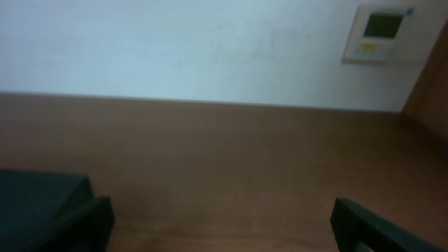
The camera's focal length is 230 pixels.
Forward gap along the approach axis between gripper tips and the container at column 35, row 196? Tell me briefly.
Approx. 0.087 m.
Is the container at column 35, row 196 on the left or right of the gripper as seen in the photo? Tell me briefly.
I'm going with left.
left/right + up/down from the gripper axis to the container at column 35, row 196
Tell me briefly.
You'd move 0.171 m to the left and 0.073 m down.
